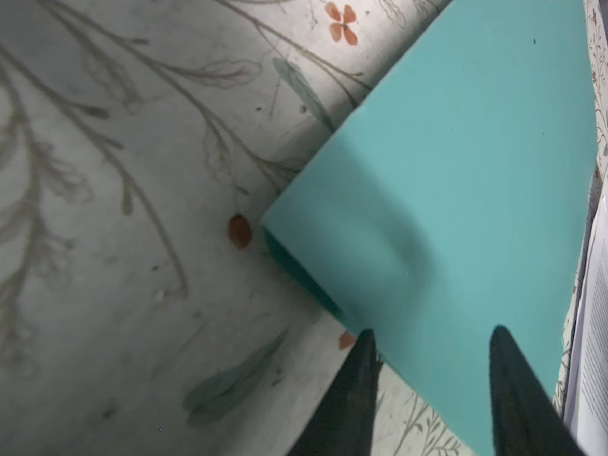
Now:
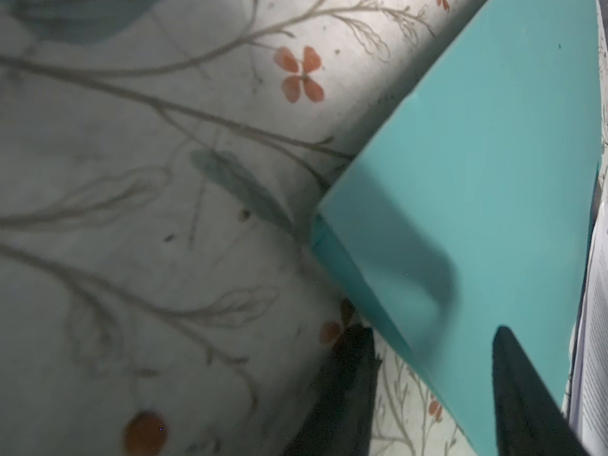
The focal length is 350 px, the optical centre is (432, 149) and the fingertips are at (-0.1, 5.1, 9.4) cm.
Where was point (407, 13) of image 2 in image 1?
out of view
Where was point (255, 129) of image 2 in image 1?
[311, 53]
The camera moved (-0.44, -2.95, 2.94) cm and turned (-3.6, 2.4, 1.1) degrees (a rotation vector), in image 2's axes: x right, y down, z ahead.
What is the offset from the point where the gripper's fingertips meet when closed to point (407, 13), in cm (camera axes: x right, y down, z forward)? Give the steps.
Same point in image 1: out of view, so can't triangulate
Depth ≈ 11.8 cm
Right of the camera ≈ -0.9 cm
Down from the camera ≈ -4.3 cm
Offset = (right, down, depth) − fingertips = (-0.9, -4.3, 11.8) − (-0.1, 5.1, 9.4) = (-0.8, -9.4, 2.4) cm
Between the fingers? no
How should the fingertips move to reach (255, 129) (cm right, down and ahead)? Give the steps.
Same point in image 1: (311, 53)
Lens distortion: small
Without the rotation = (311, 53) rotated by (3.6, -2.4, -1.1) degrees = (290, 30)
Disparity in y = 30 − 129 = -99 px
Pixels from centre = 30 − 149 = -119 px
Depth = (focal length × move down − pixels from centre × move ahead) / disparity = (350 × (-2.95) − (-119) × 2.94) / (-99) = (-1032.5 − (-349.86)) / (-99) = -682.64 / (-99) = 6.9 cm
Right of the camera = (x − centre x) × depth / focal length = (255 − 432) × 6.9 / 350 = -3.5 cm
Down from the camera = (y − centre y) × depth / focal length = (129 − 149) × 6.9 / 350 = -0.4 cm
Offset = (right, down, depth) − fingertips = (-3.5, -0.4, 6.9) − (-0.1, 5.1, 9.4) = (-3.4, -5.5, -2.5) cm
Between the fingers? no
